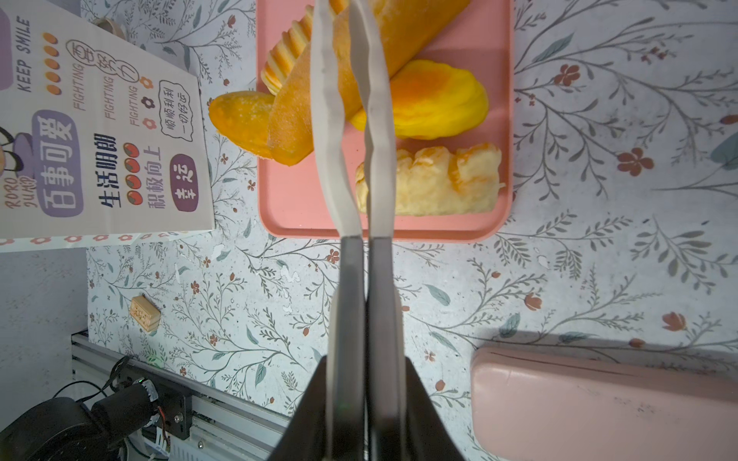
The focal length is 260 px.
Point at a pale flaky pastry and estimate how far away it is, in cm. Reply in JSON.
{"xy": [447, 183], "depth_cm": 17.6}
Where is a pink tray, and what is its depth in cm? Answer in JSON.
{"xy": [472, 45], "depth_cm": 21.9}
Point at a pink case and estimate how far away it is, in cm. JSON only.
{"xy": [554, 408], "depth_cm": 17.5}
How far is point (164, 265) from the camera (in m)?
0.416
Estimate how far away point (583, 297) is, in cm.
19.3
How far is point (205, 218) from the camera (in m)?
0.352
